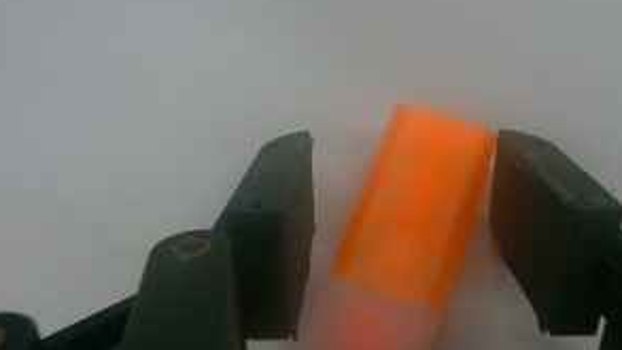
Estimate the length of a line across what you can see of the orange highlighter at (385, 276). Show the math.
Physical span: about 2.4 cm
Edges: (334, 259), (449, 298)
Span in pixels = sqrt((449 - 334)^2 + (298 - 259)^2) = 121 px
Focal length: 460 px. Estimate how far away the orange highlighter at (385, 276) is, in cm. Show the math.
Depth = focal length * physical span / span in pixels = 460 * 2.4 / 121 = 9.1 cm
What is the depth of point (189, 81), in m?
0.121
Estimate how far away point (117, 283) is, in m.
0.105
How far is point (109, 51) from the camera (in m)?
0.125
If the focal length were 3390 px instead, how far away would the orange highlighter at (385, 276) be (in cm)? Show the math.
Depth = focal length * physical span / span in pixels = 3390 * 2.4 / 121 = 67.2 cm
